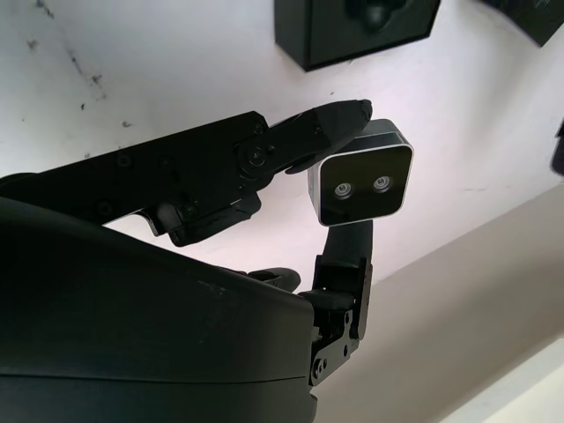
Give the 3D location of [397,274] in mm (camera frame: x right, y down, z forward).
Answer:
(240, 139, 770)

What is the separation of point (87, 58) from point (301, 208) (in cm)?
24.1

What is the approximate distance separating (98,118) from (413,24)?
0.622 ft

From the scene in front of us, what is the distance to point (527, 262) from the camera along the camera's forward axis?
3.283ft

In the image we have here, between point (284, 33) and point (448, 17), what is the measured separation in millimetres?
151

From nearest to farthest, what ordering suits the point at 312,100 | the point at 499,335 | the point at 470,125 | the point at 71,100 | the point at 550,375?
the point at 71,100
the point at 312,100
the point at 470,125
the point at 550,375
the point at 499,335

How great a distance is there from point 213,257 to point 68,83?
8.80 inches

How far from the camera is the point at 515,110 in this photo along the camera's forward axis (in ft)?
1.407

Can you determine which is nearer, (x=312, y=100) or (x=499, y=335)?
(x=312, y=100)

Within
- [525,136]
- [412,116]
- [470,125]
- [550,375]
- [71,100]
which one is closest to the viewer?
[71,100]

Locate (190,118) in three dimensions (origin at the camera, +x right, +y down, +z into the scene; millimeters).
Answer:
(-64, -61, 225)

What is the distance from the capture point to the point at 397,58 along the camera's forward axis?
0.270 metres

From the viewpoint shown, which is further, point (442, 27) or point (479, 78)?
point (479, 78)

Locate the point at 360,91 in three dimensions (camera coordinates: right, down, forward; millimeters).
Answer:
(58, -97, 277)

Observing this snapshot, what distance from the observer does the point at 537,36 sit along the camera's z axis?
26.2cm

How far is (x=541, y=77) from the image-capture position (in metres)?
0.398

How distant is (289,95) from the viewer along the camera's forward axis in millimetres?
248

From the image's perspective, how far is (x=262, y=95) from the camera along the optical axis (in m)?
0.237

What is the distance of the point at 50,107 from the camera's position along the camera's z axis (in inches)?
7.12

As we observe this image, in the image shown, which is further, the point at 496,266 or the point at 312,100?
the point at 496,266

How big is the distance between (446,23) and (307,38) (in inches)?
6.18

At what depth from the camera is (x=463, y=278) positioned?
0.982m

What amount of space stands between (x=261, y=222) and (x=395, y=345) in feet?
2.344
